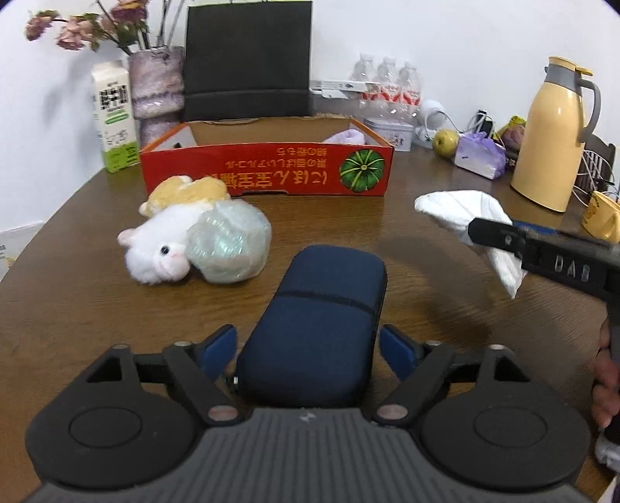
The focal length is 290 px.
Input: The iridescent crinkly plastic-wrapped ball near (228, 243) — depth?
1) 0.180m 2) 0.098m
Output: 1
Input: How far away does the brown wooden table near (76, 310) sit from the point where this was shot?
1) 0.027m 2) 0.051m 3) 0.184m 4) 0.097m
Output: 3
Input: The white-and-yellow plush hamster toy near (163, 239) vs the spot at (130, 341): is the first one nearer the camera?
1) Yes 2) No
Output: 2
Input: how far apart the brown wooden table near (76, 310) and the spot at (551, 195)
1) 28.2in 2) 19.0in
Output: 1
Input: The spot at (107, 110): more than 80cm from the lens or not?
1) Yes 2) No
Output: 2
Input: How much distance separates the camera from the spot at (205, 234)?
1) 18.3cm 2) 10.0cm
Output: 1
